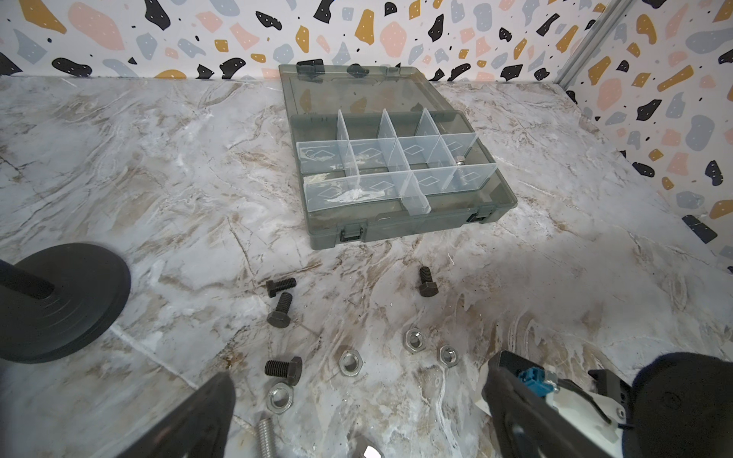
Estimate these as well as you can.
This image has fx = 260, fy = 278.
Q: Guess how far the matte black hex screw at pixel (428, 288) is from the lens.
A: Approx. 12.2 inches.
Q: lateral/vertical alignment correction for the silver screw at pixel (265, 437)
A: 3.4 inches left; 6.6 inches down.
Q: How far in front of the end effector tip, along its axis, is the grey organizer box at pixel (378, 155)?
A: Approx. 13.6 inches.
Q: The matte black hex screw at pixel (428, 288), relative to the gripper: left side or right side?
A: Right.
Q: gripper to the grey organizer box at pixel (378, 155): go left or go right?
A: Right.
Q: fingertips to the silver screw at pixel (265, 437), forward component along the tool axis only?
A: Approx. 2.7 inches.
Q: how much up/down does the arm need to go, in the tool frame, to face the grey organizer box at pixel (378, 155) straight on
A: 0.6 inches up.
